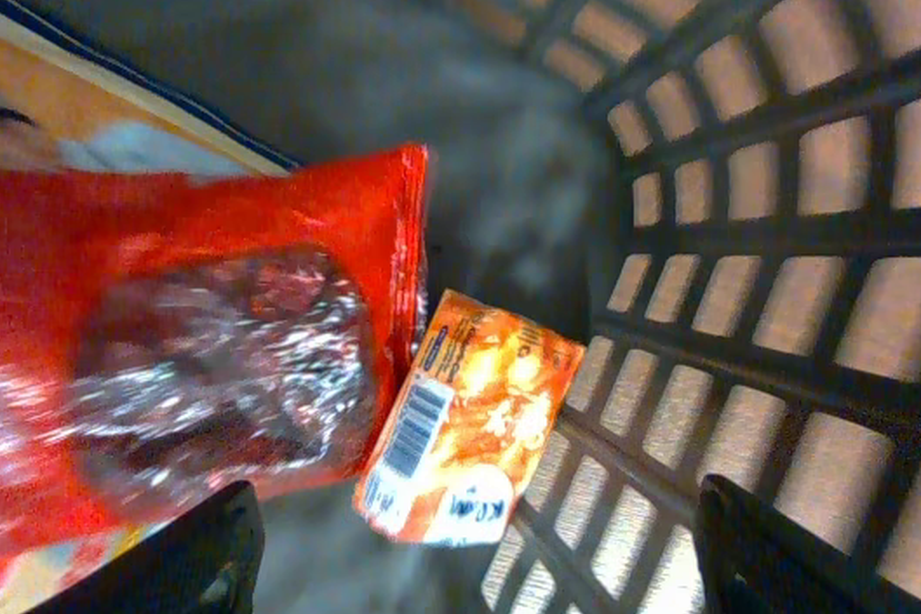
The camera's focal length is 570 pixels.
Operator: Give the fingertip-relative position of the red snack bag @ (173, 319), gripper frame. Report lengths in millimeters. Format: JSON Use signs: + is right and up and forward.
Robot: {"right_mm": -76, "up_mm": 8, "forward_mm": 54}
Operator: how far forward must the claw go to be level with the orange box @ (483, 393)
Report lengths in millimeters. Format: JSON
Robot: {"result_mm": 66}
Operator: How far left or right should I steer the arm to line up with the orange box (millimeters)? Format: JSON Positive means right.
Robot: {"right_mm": 1}
